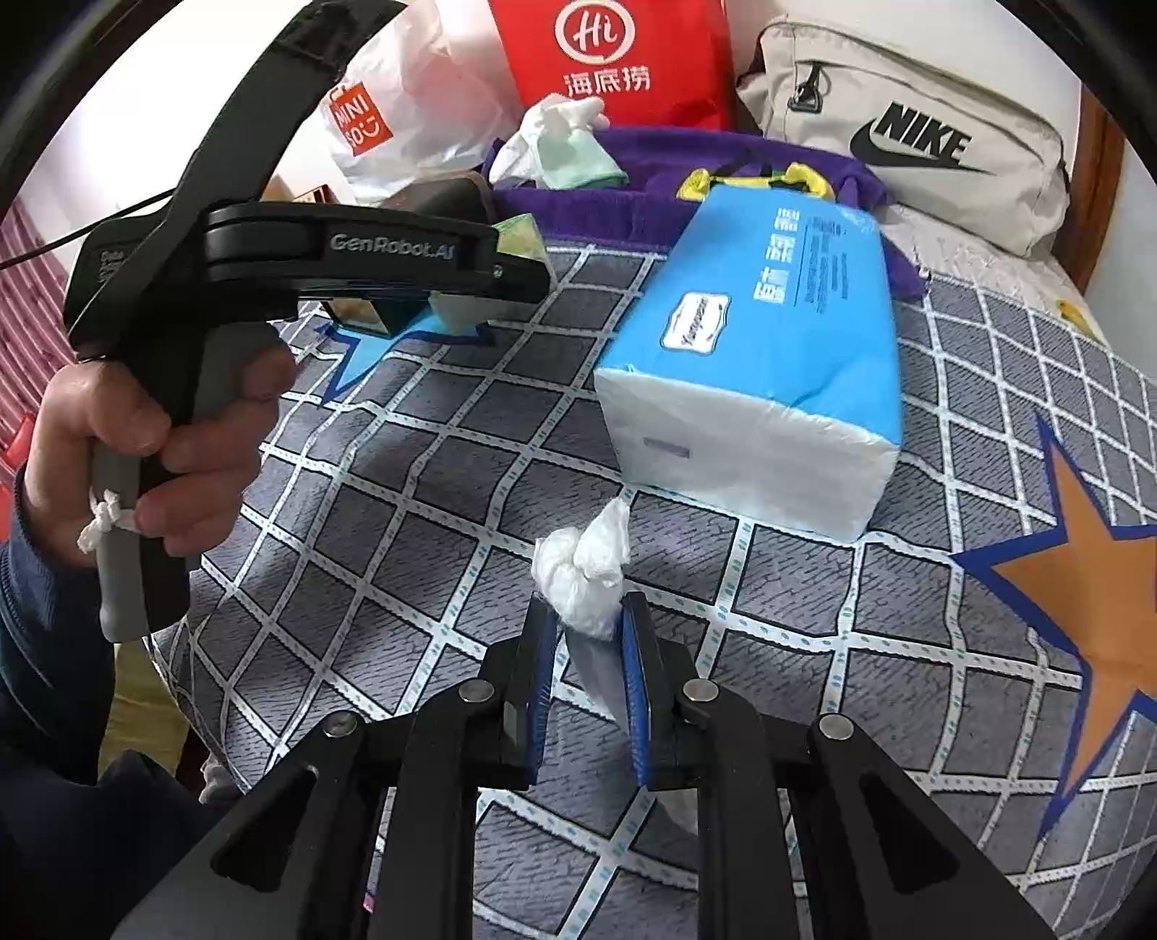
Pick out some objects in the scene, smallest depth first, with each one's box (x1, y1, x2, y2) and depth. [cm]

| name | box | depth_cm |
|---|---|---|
| blue tissue pack | [595, 186, 902, 541] | 10.7 |
| purple fabric | [494, 127, 926, 299] | 22.7 |

